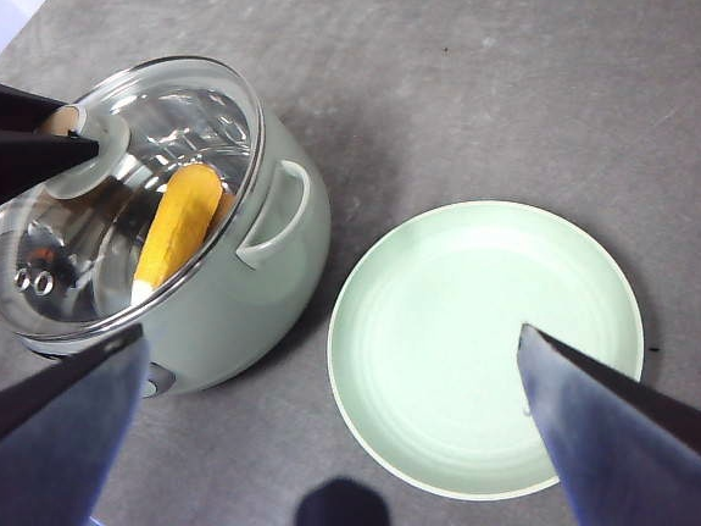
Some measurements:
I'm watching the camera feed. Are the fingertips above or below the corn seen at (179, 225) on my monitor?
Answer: below
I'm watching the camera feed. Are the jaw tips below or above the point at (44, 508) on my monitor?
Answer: above
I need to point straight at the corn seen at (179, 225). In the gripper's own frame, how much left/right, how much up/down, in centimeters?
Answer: left: 12 centimetres, down: 8 centimetres
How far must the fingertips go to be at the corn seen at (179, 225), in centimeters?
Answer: 32 centimetres
